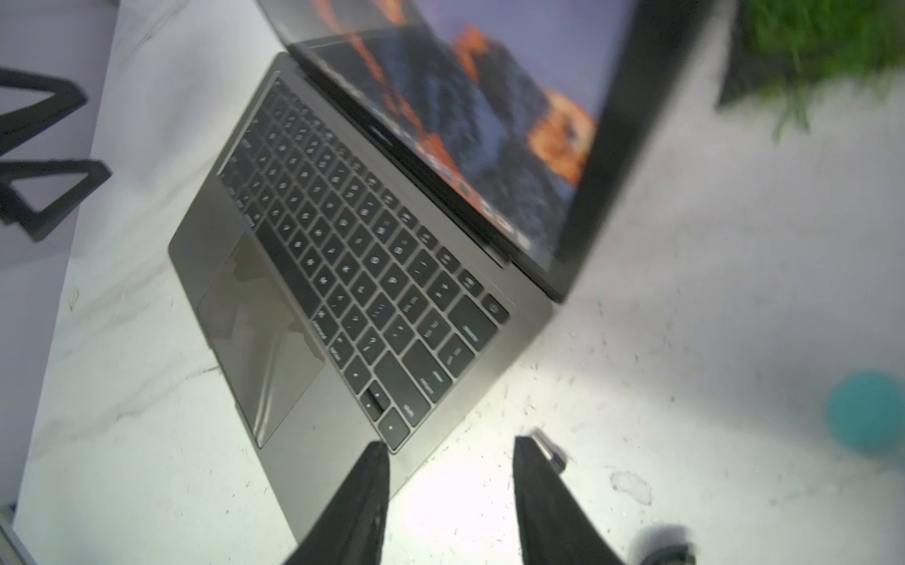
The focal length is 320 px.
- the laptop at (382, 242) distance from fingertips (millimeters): 138
